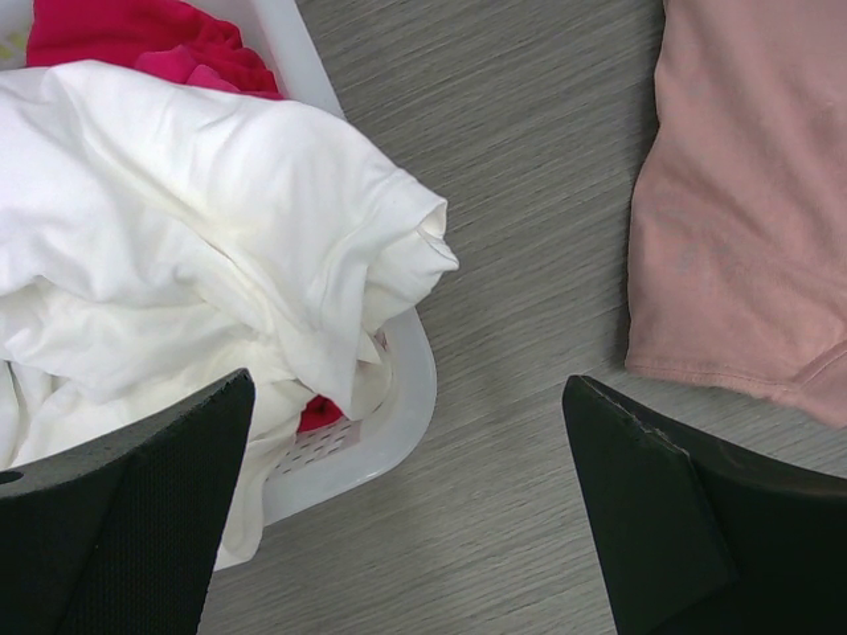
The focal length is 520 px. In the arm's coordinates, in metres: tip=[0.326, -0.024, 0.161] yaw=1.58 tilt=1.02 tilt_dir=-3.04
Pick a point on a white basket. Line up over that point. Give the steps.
White basket: at (331, 459)
Going straight down, the gripper lands at: (430, 386)
Gap right in the image ≈ -0.039 m
Gap up in the image ≈ -0.028 m
Image right, in the arm's axes = (cos(yaw), sin(yaw)) = (cos(1.58), sin(1.58)) = (-0.009, 1.000)
Image up, in the arm's axes = (-sin(yaw), cos(yaw)) = (-1.000, -0.009)
Move = gap right * image right + gap up * image up = -0.039 * (-0.009, 1.000) + (-0.028) * (-1.000, -0.009) = (0.028, -0.039) m
Goal = tip + move = (0.326, -0.024) + (0.028, -0.039) = (0.354, -0.063) m
Distance to move = sqrt(0.028^2 + (-0.039)^2) = 0.048 m
Already lined up (within 0.02 m)? 0.048 >= 0.02, so no
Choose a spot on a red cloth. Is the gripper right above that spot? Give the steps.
Red cloth: at (113, 32)
Going straight down, the gripper lands at: (430, 386)
Gap right in the image ≈ -0.150 m
Gap up in the image ≈ 0.162 m
Image right, in the arm's axes = (cos(yaw), sin(yaw)) = (cos(1.58), sin(1.58)) = (-0.009, 1.000)
Image up, in the arm's axes = (-sin(yaw), cos(yaw)) = (-1.000, -0.009)
Move = gap right * image right + gap up * image up = -0.150 * (-0.009, 1.000) + 0.162 * (-1.000, -0.009) = (-0.161, -0.151) m
Goal = tip + move = (0.326, -0.024) + (-0.161, -0.151) = (0.165, -0.175) m
Distance to move = sqrt((-0.161)^2 + (-0.151)^2) = 0.221 m
Lined up (within 0.02 m)? 0.221 >= 0.02, so no
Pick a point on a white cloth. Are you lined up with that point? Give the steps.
White cloth: at (195, 234)
Going straight down, the gripper lands at: (430, 386)
Gap right in the image ≈ -0.088 m
Gap up in the image ≈ 0.056 m
Image right, in the arm's axes = (cos(yaw), sin(yaw)) = (cos(1.58), sin(1.58)) = (-0.009, 1.000)
Image up, in the arm's axes = (-sin(yaw), cos(yaw)) = (-1.000, -0.009)
Move = gap right * image right + gap up * image up = -0.088 * (-0.009, 1.000) + 0.056 * (-1.000, -0.009) = (-0.055, -0.089) m
Goal = tip + move = (0.326, -0.024) + (-0.055, -0.089) = (0.271, -0.113) m
Distance to move = sqrt((-0.055)^2 + (-0.089)^2) = 0.105 m
Lined up (within 0.02 m)? 0.105 >= 0.02, so no
